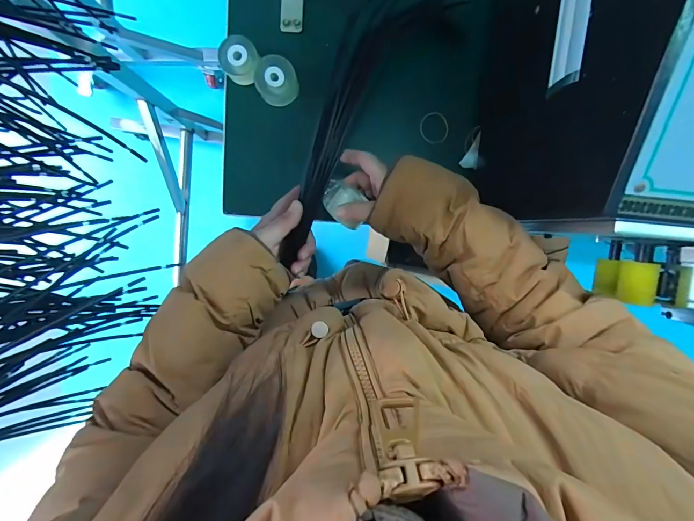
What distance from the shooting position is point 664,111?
0.766ft

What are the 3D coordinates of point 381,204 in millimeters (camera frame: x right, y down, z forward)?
(36, -59, 364)

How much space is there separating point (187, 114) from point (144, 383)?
2.959 ft

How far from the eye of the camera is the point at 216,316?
13.45 inches

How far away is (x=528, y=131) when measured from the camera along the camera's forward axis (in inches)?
17.77

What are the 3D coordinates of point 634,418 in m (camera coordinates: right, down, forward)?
(0.164, 0.090, 0.198)

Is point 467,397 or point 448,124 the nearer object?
point 467,397

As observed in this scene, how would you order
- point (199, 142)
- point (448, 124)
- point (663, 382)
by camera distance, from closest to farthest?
point (663, 382) < point (448, 124) < point (199, 142)

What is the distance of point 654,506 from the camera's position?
144mm

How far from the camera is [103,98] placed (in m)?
1.194

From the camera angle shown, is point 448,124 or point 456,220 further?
point 448,124

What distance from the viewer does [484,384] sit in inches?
8.18

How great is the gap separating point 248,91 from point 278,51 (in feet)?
0.233

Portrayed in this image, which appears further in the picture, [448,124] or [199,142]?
[199,142]

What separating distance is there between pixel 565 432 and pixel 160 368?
0.314 meters

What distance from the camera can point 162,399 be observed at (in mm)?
312

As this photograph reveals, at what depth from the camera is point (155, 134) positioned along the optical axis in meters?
0.912

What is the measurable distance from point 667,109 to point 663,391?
7.19 inches

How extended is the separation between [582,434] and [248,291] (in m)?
0.287

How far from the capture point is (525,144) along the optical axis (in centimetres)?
45.8

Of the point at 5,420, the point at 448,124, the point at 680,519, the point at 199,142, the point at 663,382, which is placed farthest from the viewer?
the point at 199,142

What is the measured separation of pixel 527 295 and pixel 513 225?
7.6 centimetres

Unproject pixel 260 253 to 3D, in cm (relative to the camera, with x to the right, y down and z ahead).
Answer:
(-8.8, -0.8, 35.6)
